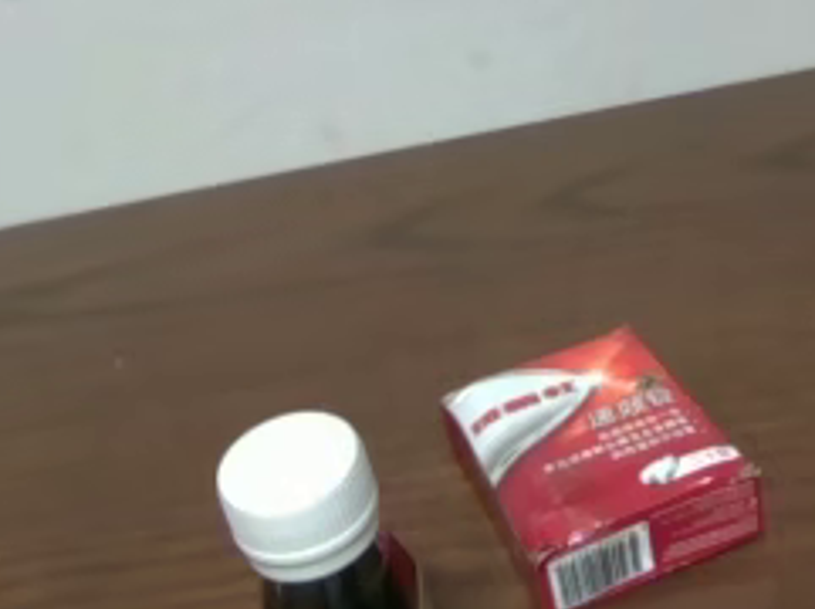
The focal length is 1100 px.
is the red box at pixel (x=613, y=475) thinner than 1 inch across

no

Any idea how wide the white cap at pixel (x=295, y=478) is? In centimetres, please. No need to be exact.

Somewhere near 3 centimetres.

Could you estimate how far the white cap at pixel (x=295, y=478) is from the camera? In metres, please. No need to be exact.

Maybe 0.22 metres.

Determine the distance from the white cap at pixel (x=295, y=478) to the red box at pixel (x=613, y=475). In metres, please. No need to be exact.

0.12 metres or so.

